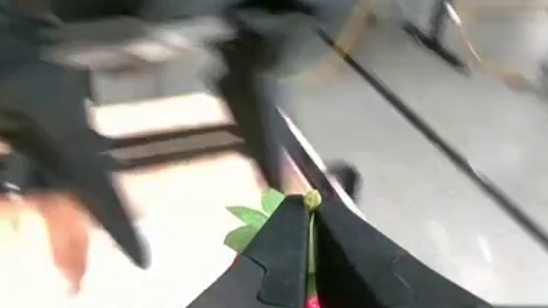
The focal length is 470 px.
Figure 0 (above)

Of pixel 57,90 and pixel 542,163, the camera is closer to pixel 57,90.
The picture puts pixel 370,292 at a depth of 0.2 feet.
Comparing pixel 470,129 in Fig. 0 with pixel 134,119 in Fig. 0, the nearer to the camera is pixel 134,119 in Fig. 0.
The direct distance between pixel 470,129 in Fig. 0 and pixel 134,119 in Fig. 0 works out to 7.6 feet.
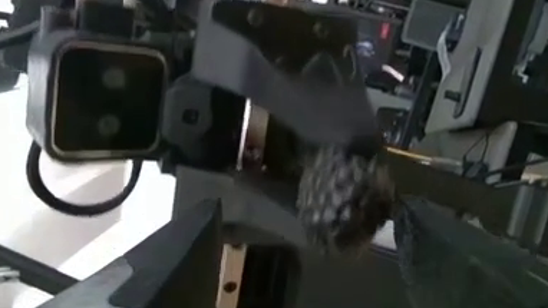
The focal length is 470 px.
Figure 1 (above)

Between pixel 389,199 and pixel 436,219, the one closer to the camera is pixel 436,219.
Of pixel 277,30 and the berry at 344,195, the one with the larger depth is pixel 277,30.
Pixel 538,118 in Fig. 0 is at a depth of 9.4 feet.
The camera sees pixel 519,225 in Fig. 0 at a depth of 6.7 feet.
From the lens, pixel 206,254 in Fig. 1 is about 0.3 feet away.
